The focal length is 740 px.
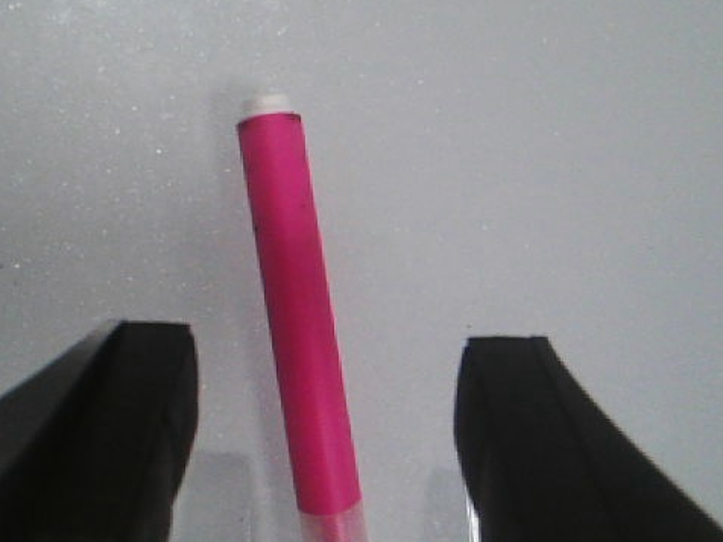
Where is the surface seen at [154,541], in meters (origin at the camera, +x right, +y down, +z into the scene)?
(-0.024, 0.031, 0.090)

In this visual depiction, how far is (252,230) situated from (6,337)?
0.204 feet

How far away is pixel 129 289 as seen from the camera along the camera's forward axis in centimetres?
18.0

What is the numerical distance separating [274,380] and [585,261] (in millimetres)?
87

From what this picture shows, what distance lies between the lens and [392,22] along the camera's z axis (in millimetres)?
191

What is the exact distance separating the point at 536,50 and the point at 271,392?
114mm

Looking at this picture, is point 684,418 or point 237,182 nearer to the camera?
point 237,182

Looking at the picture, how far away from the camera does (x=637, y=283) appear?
20.3cm

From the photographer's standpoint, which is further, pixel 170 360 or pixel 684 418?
pixel 684 418

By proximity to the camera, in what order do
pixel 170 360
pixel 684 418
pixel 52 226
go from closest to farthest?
pixel 170 360 < pixel 52 226 < pixel 684 418

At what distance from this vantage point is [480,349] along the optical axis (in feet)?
0.365

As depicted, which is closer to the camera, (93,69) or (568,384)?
(568,384)

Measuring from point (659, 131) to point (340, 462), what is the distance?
122mm

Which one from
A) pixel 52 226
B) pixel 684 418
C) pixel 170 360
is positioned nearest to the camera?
pixel 170 360

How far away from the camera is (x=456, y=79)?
0.195m

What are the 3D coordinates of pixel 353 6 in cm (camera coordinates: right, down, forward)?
(-0.2, -6.9, 19.0)

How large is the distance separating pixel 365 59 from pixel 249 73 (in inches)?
1.19

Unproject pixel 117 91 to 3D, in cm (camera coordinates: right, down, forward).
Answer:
(-6.0, -4.4, 17.9)

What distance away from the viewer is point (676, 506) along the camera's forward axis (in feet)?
0.262

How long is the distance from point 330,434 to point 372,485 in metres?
0.024

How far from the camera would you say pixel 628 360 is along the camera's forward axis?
203mm

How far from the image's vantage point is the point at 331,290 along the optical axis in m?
0.188

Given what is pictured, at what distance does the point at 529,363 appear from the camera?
0.355 ft
